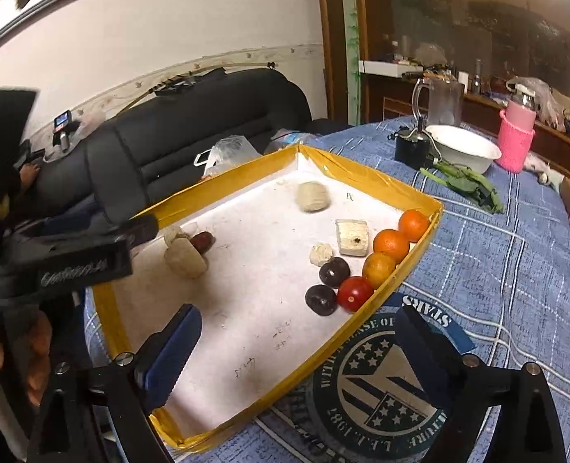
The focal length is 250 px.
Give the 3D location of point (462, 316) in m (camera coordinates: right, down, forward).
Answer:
(0.155, 0.075, 0.173)

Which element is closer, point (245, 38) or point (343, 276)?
point (343, 276)

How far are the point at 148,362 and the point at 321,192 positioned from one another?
26.7 cm

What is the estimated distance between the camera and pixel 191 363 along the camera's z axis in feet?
0.556

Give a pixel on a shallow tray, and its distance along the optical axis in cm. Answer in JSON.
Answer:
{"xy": [403, 196], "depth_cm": 27.0}

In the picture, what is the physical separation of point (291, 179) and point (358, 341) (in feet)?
0.805

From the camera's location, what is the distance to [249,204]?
12.52 inches

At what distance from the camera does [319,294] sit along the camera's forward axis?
192mm

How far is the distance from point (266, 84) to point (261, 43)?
0.356 meters

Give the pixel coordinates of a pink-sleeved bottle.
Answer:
[517,140]

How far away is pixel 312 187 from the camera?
30.7cm

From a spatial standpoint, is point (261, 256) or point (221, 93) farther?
point (221, 93)

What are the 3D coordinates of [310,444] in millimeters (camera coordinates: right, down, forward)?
(15, 139, 120)

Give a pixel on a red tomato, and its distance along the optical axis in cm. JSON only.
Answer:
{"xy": [354, 292], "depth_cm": 18.2}

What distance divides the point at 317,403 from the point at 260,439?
4.8cm

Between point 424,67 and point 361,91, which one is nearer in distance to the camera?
point 424,67

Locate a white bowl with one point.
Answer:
[464, 149]

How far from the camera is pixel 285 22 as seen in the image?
109.0 centimetres

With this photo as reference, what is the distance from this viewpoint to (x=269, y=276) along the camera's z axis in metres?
0.232

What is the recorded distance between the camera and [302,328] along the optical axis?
18.9 cm

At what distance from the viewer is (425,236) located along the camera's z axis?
0.199 m

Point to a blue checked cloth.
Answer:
[522, 273]

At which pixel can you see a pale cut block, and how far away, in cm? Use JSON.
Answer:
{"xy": [351, 238], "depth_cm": 22.2}
